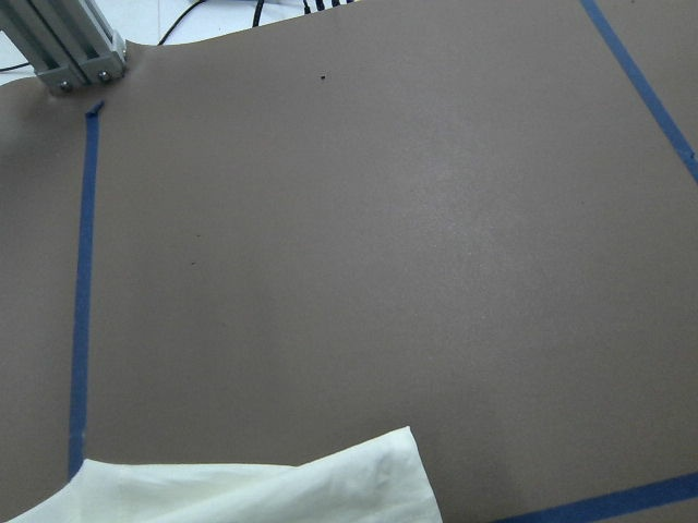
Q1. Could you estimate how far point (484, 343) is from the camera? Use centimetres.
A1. 28.1 cm or so.

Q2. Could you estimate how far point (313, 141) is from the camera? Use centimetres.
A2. 36.4 cm or so.

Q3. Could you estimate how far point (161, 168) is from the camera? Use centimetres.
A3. 37.0 cm or so.

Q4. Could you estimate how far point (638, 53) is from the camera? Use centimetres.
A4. 36.5 cm or so.

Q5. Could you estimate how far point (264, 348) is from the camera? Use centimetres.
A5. 29.6 cm or so.

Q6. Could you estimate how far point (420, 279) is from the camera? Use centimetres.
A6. 30.4 cm or so.

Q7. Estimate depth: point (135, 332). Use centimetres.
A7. 31.0 cm, roughly.

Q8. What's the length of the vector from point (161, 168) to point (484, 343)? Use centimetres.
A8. It comes to 25.8 cm.

